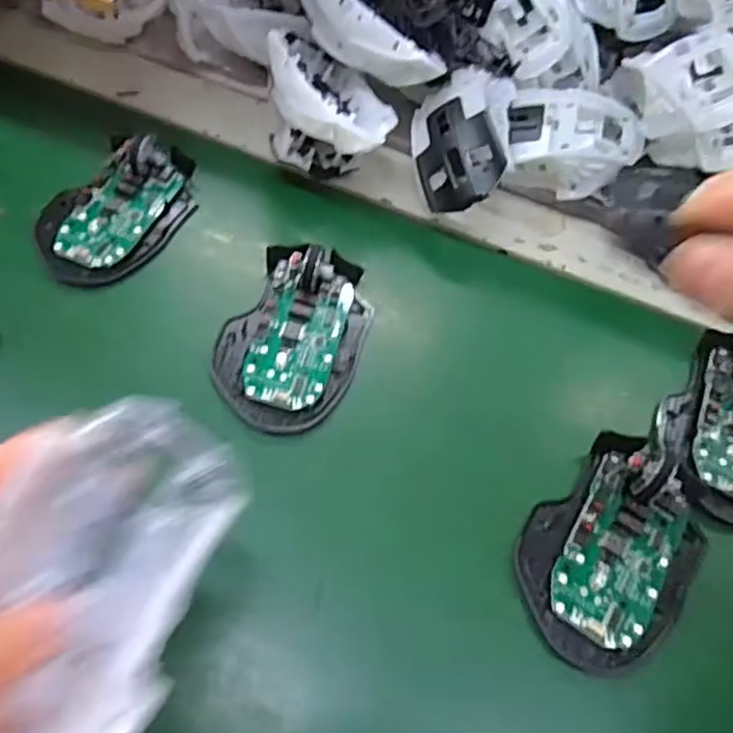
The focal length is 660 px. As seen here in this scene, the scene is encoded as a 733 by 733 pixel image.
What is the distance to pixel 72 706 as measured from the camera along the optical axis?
0.18 meters

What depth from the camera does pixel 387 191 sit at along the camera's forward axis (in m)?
0.44

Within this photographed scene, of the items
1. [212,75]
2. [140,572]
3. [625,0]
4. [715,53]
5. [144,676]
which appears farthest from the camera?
[212,75]

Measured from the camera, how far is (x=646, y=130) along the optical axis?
422 millimetres

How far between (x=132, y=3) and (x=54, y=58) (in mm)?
68

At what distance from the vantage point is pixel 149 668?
0.608 feet

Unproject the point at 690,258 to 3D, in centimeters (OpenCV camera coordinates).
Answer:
(9.3, -3.1, 20.0)

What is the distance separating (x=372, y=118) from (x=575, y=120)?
12.2cm

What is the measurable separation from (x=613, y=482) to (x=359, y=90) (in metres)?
0.27

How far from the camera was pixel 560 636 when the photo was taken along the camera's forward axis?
0.30m

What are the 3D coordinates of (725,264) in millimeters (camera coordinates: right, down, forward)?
(100, -29, 196)

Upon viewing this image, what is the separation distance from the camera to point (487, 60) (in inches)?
16.69

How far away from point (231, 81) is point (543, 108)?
0.22 m

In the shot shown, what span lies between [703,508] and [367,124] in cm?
28.3

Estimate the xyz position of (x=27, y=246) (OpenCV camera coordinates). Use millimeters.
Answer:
(-193, -68, 359)

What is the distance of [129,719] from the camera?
18.1cm

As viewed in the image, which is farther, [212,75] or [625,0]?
[212,75]

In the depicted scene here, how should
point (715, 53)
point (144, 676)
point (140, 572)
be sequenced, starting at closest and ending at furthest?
point (144, 676) → point (140, 572) → point (715, 53)

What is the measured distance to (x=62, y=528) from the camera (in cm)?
20.1

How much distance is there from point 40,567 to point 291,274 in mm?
212

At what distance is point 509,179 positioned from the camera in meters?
0.43

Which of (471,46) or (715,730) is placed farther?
(471,46)

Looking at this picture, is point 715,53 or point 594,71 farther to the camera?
point 594,71
